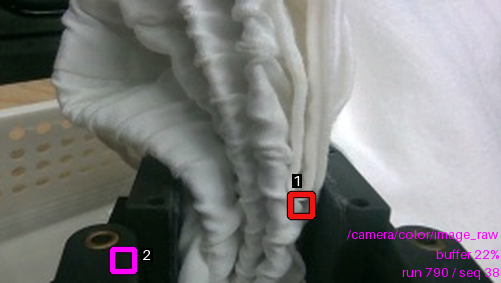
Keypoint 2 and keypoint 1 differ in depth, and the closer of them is keypoint 2.
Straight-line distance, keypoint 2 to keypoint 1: four centimetres.
